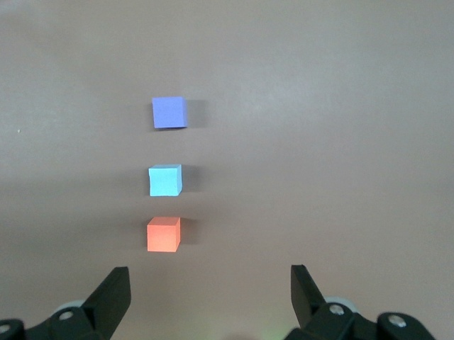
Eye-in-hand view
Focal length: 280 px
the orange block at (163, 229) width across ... 69 mm
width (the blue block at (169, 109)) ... 65 mm
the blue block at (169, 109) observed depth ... 548 mm
